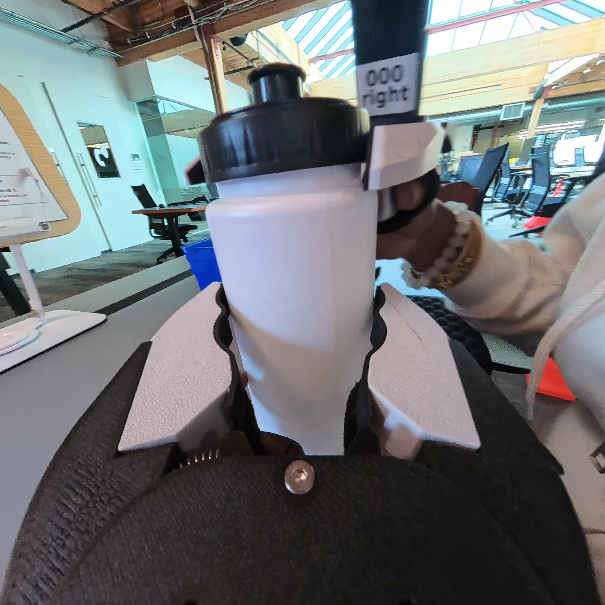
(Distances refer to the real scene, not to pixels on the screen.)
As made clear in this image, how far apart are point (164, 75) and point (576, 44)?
7310mm

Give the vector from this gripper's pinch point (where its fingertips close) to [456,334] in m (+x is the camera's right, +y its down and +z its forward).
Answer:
(0.176, 0.046, 0.145)

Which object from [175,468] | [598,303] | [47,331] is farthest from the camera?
[47,331]

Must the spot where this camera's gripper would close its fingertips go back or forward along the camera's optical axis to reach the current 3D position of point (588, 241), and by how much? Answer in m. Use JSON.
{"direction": "forward", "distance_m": 0.069}

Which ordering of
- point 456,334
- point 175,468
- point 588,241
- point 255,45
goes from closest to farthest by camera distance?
point 175,468 → point 588,241 → point 456,334 → point 255,45

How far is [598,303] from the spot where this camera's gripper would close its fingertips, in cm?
20.3

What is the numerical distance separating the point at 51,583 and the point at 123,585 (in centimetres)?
1.4

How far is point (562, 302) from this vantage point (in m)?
0.21

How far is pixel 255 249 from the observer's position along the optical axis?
8.6 centimetres

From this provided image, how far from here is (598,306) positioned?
17.1 centimetres

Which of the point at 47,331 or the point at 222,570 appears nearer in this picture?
the point at 222,570

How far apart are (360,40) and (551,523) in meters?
0.23

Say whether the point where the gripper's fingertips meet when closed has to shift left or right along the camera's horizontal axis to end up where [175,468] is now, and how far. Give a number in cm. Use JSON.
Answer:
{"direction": "left", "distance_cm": 2.8}

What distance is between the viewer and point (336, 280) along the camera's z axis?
9.1 centimetres

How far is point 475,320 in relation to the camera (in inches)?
10.68

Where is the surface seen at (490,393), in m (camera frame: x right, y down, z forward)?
(0.051, 0.025, 0.069)

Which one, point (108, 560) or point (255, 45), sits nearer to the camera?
point (108, 560)

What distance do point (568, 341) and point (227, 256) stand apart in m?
0.24

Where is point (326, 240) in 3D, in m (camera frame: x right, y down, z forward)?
(0.008, -0.020, 0.084)

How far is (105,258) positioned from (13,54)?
103.77 inches

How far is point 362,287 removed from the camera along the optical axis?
100 millimetres

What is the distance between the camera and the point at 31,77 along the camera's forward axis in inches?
133.40

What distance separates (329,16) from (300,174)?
7.16 meters

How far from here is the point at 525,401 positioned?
0.22 meters

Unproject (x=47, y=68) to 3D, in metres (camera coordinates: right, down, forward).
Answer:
(-3.542, -3.249, 3.520)

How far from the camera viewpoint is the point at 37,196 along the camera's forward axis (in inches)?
15.25
